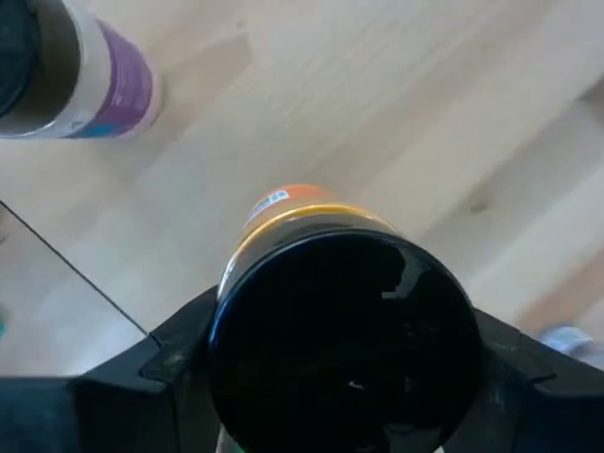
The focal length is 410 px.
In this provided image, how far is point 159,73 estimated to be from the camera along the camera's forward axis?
0.628 ft

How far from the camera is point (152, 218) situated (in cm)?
20.8

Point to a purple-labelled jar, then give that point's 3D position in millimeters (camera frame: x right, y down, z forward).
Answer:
(82,76), at (-61, -42, 110)

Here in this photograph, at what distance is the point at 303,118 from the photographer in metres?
0.204

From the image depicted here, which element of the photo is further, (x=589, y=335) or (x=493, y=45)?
(x=589, y=335)

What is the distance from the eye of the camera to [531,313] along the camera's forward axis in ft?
0.934

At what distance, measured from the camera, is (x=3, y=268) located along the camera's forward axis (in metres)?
0.251

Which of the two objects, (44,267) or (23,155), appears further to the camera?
(44,267)

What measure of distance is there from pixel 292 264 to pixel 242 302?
1.0 cm

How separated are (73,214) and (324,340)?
0.187m

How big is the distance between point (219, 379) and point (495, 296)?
258mm

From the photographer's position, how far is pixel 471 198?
0.265 m

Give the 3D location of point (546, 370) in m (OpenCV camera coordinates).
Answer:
(0.036, 0.022, 0.062)

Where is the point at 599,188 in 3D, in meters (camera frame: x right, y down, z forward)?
(0.191, -0.025, 0.270)

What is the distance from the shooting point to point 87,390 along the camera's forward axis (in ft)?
0.117

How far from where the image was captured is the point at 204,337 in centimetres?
7.3
